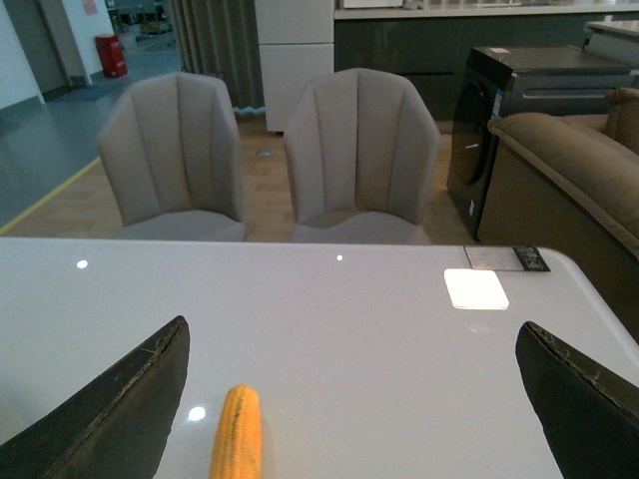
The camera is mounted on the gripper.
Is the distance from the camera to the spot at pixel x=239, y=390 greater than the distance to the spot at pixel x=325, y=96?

No

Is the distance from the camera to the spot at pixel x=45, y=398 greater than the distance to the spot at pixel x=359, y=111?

No

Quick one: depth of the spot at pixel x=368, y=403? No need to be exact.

0.48 meters

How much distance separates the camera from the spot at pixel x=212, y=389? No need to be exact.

0.49 meters

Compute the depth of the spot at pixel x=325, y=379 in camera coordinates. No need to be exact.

0.51 meters

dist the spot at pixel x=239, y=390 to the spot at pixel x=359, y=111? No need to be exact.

1.00 meters

